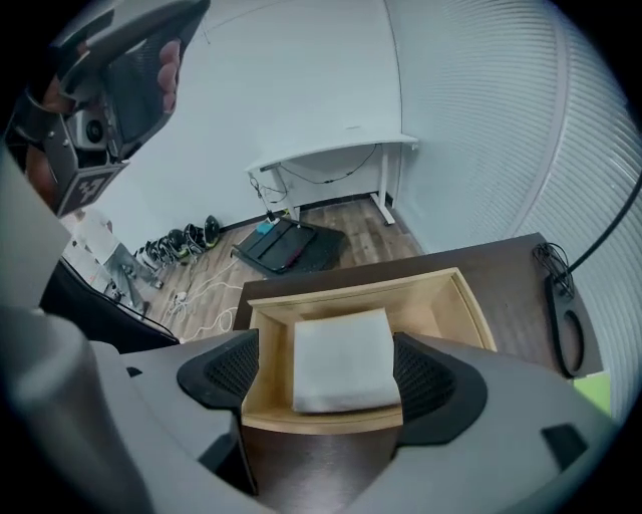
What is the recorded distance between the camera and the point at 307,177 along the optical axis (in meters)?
1.43

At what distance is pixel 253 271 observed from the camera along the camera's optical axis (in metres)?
1.32

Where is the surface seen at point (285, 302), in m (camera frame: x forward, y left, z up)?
(0.147, 0.036, -0.043)

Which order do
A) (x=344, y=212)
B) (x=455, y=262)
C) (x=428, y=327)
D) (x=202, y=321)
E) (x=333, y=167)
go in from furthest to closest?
(x=344, y=212) → (x=333, y=167) → (x=202, y=321) → (x=455, y=262) → (x=428, y=327)

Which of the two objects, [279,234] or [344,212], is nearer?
[279,234]

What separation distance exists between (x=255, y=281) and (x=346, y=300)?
197 mm

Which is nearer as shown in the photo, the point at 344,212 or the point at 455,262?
the point at 455,262

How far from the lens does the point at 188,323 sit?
106.0 cm

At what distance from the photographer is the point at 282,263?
1.08 m

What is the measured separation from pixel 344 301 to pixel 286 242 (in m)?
1.13

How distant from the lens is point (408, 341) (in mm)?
62

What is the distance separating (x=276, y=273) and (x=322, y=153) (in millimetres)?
1154

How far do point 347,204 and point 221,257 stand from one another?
1.62m

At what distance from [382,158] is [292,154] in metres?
0.74

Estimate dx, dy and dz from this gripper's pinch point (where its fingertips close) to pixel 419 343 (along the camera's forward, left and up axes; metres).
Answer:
(-0.050, -0.051, 0.015)

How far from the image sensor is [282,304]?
0.15 metres

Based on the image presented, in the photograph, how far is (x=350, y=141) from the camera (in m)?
0.85

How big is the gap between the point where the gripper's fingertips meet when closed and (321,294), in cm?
4.1

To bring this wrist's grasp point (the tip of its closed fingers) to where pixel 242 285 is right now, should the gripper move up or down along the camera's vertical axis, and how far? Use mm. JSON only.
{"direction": "down", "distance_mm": 178}

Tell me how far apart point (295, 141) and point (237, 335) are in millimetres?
1472

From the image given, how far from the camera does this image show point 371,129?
942 millimetres

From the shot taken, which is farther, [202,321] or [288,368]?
[202,321]

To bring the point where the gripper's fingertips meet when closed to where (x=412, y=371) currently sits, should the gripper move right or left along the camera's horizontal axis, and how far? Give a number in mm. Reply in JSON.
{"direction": "right", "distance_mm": 50}

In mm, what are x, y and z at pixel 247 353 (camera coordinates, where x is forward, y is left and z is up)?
(70, 41, -52)

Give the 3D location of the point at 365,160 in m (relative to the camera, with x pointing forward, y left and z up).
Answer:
(1.302, -0.435, 0.979)

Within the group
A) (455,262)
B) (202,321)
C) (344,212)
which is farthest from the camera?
(344,212)

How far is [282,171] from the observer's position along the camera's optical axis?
4.535 ft
